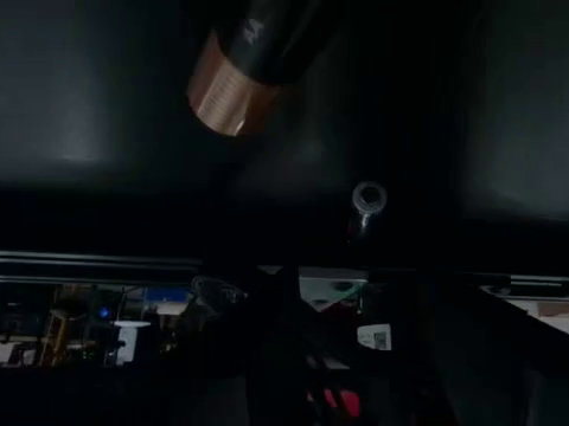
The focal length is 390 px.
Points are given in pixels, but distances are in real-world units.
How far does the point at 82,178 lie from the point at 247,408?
0.341ft

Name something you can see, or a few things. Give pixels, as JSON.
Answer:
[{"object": "battery", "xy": [253, 58]}]

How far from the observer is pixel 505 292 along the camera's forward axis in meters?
0.164

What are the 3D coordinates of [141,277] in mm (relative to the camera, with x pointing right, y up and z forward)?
(-68, -31, 193)

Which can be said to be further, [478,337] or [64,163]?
[64,163]

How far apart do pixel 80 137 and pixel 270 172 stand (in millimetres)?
54

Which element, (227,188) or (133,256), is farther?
(133,256)

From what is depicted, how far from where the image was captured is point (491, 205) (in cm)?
13.6

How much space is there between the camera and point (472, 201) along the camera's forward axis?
0.135m

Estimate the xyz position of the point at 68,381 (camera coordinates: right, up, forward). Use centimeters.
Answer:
(-2.0, -1.5, 3.7)

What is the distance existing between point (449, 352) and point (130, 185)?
110 millimetres

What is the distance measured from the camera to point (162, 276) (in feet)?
0.625

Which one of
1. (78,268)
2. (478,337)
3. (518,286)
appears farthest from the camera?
(78,268)

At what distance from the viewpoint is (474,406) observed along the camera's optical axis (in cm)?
7.2

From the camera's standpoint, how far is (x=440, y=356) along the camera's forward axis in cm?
8.7

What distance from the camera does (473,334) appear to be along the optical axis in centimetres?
7.1

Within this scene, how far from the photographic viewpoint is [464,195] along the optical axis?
13.1 cm
